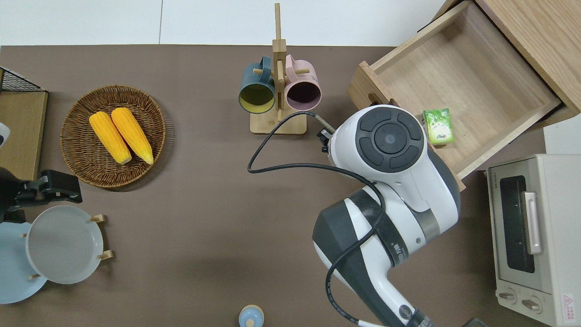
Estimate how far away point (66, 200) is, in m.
0.48
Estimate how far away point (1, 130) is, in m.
0.35
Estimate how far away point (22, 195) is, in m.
0.41
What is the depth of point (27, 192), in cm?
41.7
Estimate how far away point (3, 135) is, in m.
0.35
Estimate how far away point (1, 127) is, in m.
0.35
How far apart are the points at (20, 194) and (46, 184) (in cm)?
3.2
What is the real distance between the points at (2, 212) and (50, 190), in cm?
5.5
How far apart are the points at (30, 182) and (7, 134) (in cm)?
9.0
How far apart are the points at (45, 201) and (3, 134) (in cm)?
12.8
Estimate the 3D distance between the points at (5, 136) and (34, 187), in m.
0.09
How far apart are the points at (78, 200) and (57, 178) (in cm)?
8.1
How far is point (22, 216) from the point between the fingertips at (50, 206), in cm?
4.2
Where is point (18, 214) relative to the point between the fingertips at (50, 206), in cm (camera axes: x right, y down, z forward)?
-3.9, 1.0, -1.5
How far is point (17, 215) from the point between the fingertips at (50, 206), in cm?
4.4
